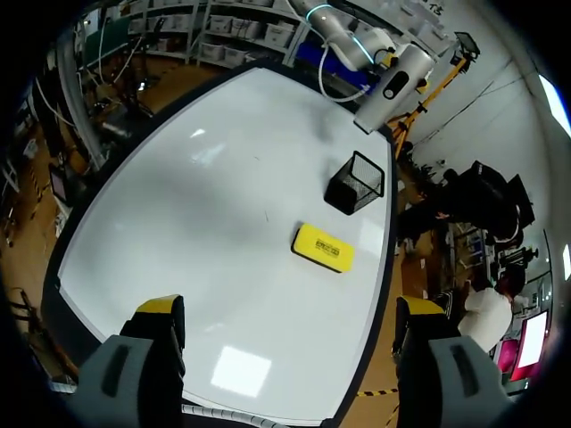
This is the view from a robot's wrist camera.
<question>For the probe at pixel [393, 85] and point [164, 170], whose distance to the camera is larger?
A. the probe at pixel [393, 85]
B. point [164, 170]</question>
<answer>B.</answer>
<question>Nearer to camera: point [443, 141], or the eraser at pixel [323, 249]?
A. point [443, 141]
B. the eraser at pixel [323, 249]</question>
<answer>B.</answer>
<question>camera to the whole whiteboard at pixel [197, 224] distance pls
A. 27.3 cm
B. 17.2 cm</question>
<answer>A.</answer>
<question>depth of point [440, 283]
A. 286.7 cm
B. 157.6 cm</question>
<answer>B.</answer>
